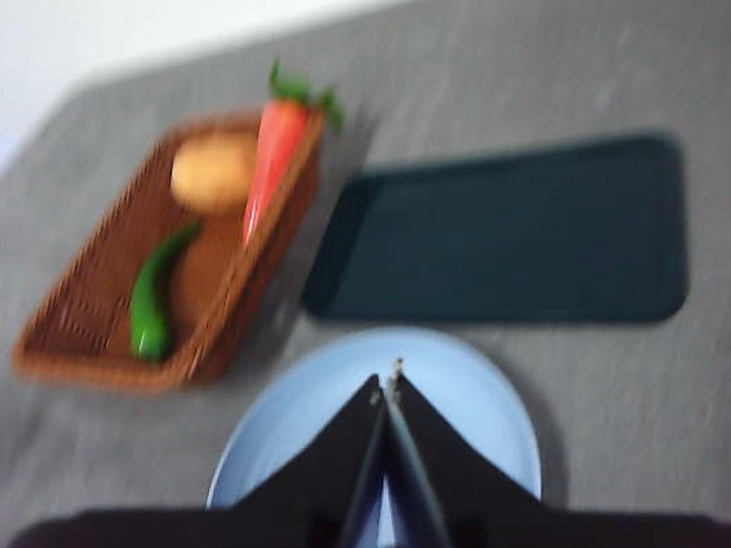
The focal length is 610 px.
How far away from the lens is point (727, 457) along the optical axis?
0.969 ft

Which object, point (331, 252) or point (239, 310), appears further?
point (331, 252)

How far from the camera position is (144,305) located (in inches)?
19.39

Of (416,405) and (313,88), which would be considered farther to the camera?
(313,88)

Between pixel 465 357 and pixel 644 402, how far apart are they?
10.0 centimetres

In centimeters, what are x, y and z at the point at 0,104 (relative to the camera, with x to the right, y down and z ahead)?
(-57.8, -26.9, 100.1)

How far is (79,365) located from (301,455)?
437 mm

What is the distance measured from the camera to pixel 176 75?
850mm

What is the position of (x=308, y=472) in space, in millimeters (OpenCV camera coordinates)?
(-8, 28, 89)

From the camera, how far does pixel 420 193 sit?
498 mm

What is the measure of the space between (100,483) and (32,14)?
703mm

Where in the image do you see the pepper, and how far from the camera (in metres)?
[155,294], 0.510 metres

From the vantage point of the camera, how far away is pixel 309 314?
0.465 meters

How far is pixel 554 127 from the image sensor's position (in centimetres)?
48.3

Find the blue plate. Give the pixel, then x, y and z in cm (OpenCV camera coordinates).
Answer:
[485, 403], at (7.1, 7.6, 36.1)

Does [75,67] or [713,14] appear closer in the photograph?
[713,14]

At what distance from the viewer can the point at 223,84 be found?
775 mm

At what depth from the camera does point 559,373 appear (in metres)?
0.359

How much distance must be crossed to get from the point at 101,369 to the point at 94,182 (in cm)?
38.4
